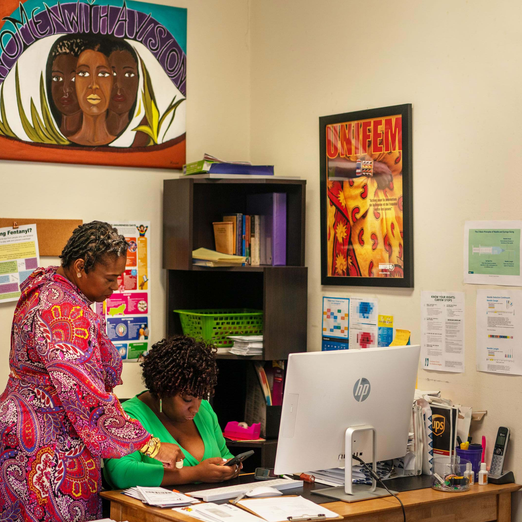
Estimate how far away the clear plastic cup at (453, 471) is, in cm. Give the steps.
Edge pixels: (431, 479), (469, 479)
True span: about 12.6 cm
Span in the image = 469 - 431 = 38 px
Focal length: about 740 px
Distance from the camera = focal length * true span / span in the image = 740 * 12.6 / 38 = 245.4 cm
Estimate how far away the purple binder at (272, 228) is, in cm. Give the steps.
Edge pixels: (268, 193), (268, 264)
True span: about 30.7 cm
Span in the image = 264 - 193 = 71 px
Distance from the camera = focal length * true span / span in the image = 740 * 30.7 / 71 = 320.0 cm
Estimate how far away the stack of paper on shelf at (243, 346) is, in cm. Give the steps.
Edge pixels: (228, 337), (263, 336)
True span: about 14.6 cm
Span in the image = sqrt((263 - 228)^2 + (337 - 336)^2) = 35 px
Distance from the camera = focal length * true span / span in the image = 740 * 14.6 / 35 = 308.7 cm
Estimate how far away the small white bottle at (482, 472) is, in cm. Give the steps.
Edge pixels: (483, 462), (483, 485)
True span: about 7.7 cm
Span in the image = 485 - 462 = 23 px
Distance from the camera = focal length * true span / span in the image = 740 * 7.7 / 23 = 247.7 cm
